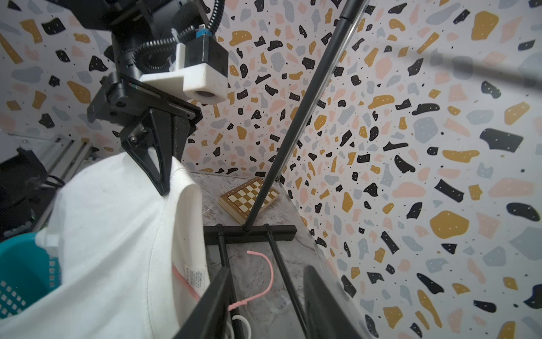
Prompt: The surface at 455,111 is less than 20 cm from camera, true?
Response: No

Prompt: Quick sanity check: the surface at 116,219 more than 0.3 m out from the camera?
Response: No

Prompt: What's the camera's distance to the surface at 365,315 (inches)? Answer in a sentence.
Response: The camera sees the surface at 365,315 at a depth of 21 in.

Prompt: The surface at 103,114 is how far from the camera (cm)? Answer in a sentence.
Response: In camera coordinates, the surface at 103,114 has a depth of 20 cm.

